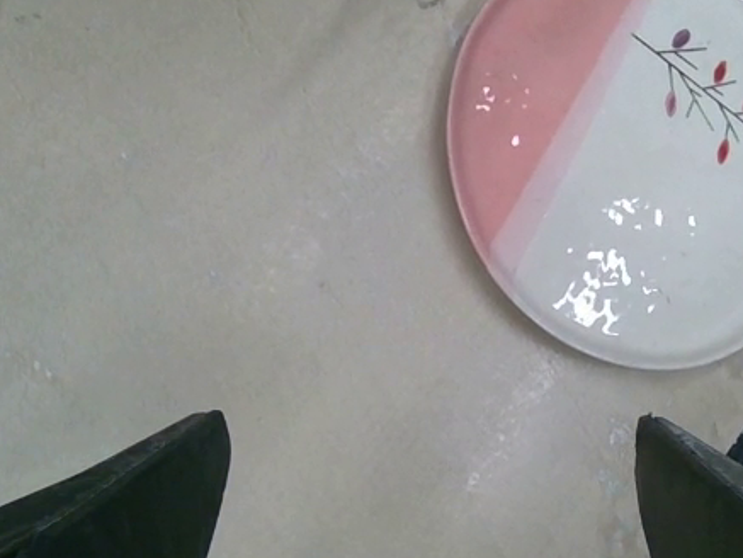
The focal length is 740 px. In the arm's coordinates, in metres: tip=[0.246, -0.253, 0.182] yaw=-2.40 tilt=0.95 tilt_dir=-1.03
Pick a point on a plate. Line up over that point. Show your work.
Plate: at (643, 130)
Where the gripper would land: (338, 396)
Gap right in the picture ~ 0.143 m
Gap up in the picture ~ 0.127 m
Picture right, in the arm's axes = (cos(yaw), sin(yaw)) = (cos(-2.40), sin(-2.40)) = (-0.737, -0.675)
Picture up, in the arm's axes = (-sin(yaw), cos(yaw)) = (0.675, -0.737)
Move = gap right * picture right + gap up * picture up = 0.143 * (-0.737, -0.675) + 0.127 * (0.675, -0.737) = (-0.020, -0.190) m
New position = tip + move = (0.246, -0.253) + (-0.020, -0.190) = (0.226, -0.443) m
Distance to move = sqrt((-0.020)**2 + (-0.190)**2) = 0.191 m
Lined up to begin with (within 0.02 m)? 0.191 >= 0.02, so no
